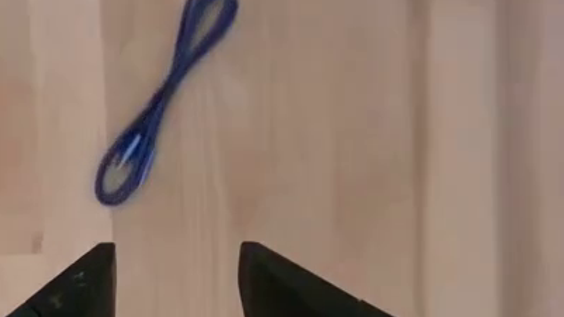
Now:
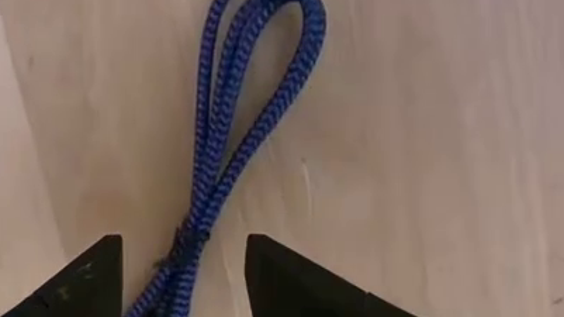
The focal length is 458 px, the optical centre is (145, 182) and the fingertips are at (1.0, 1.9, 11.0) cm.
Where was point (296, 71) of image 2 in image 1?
[220, 28]
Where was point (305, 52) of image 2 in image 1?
[226, 17]
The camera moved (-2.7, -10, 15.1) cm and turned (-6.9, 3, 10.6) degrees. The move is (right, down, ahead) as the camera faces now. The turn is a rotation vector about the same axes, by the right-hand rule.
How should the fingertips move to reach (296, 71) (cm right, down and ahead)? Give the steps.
Match in image 1: (220, 28)
Lens distortion: small
Without the rotation = (220, 28) rotated by (6.9, -3, -10.6) degrees = (163, -45)
Shift in x = 163 - 296 = -133 px
Pixels from centre = 163 - 145 = 18 px
Depth = (focal length * move right - pixels from centre * move ahead) / shift = (458 * (-2.7) - 18 * 15.1) / (-133) = (-1236.6 - 271.8) / (-133) = -1508.4 / (-133) = 11.3 cm
Right of the camera = (x - centre x) * depth / focal length = (296 - 145) * 11.3 / 458 = 3.7 cm
Down from the camera = (y - centre y) * depth / focal length = (71 - 182) * 11.3 / 458 = -2.7 cm
Offset = (right, down, depth) - fingertips = (3.7, -2.7, 11.3) - (1.0, 1.9, 11.0) = (2.7, -4.6, 0.3) cm
Between the fingers? no
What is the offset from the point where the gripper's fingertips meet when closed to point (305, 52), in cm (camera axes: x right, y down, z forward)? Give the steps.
Match in image 1: (226, 17)
Lens distortion: small
Without the rotation = (226, 17) rotated by (6.9, -3, -10.6) degrees = (167, -58)
Shift in x = 167 - 305 = -138 px
Pixels from centre = 167 - 145 = 22 px
Depth = (focal length * move right - pixels from centre * move ahead) / shift = (458 * (-2.7) - 22 * 15.1) / (-138) = (-1236.6 - 332.2) / (-138) = -1568.8 / (-138) = 11.4 cm
Right of the camera = (x - centre x) * depth / focal length = (305 - 145) * 11.4 / 458 = 4.0 cm
Down from the camera = (y - centre y) * depth / focal length = (52 - 182) * 11.4 / 458 = -3.2 cm
Offset = (right, down, depth) - fingertips = (4.0, -3.2, 11.4) - (1.0, 1.9, 11.0) = (3.0, -5.1, 0.4) cm
Between the fingers? no
